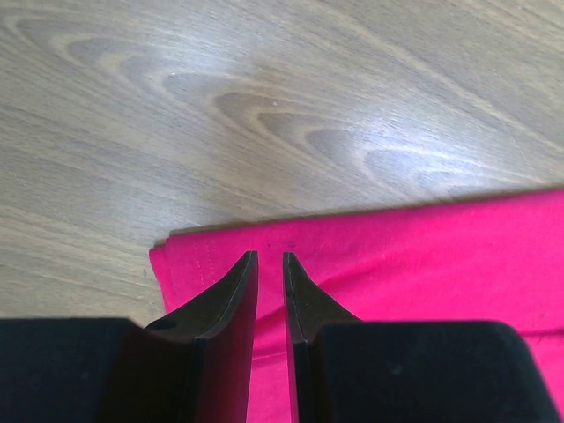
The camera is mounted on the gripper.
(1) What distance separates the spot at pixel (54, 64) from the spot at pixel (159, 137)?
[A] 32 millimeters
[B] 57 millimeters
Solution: B
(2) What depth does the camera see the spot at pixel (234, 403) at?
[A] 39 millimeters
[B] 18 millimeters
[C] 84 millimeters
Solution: C
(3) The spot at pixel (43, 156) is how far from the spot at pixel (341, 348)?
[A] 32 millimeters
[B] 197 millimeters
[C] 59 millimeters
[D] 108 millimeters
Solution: B
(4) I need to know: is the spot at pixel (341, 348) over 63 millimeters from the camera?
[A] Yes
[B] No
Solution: B
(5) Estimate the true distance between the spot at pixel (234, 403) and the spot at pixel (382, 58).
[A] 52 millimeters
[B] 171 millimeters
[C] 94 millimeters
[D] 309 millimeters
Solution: B
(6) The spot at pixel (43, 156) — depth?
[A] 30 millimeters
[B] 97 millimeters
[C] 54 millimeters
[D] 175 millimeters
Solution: D
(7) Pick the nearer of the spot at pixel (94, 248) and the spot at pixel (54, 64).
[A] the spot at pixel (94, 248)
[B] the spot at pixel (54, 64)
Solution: B
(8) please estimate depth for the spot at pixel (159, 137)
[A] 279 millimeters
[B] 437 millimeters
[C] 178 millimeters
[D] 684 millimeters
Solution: C
